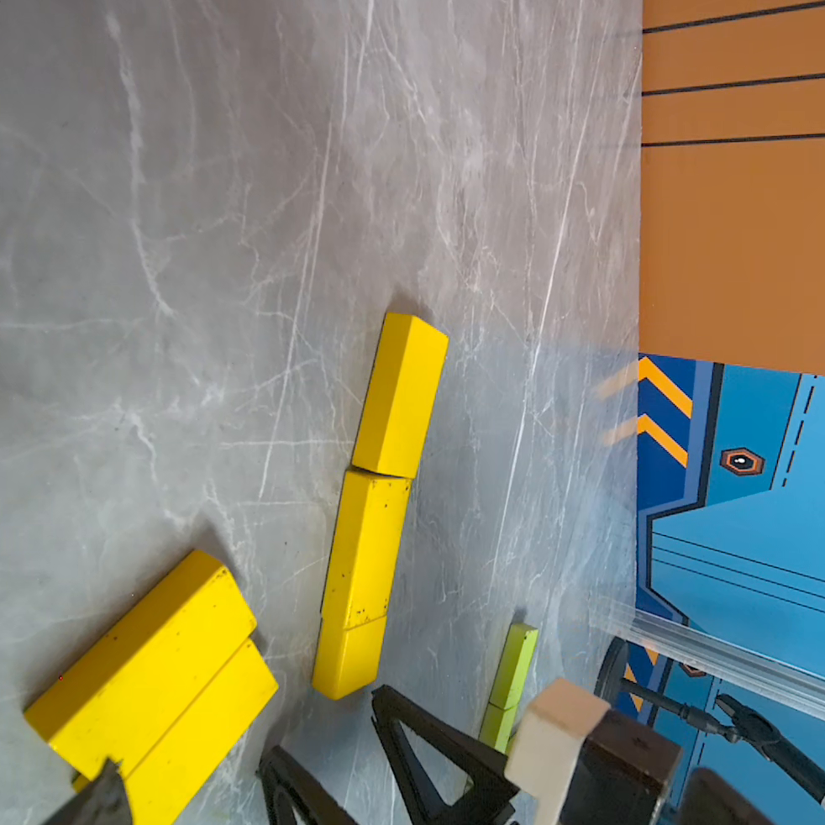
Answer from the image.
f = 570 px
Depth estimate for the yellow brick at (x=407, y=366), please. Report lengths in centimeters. About 22.6 cm.
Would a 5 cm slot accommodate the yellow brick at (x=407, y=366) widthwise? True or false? True
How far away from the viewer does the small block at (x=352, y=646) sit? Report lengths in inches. It's 9.3 in away.
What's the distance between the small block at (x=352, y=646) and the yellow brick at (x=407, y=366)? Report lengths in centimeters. About 11.1 cm apart.
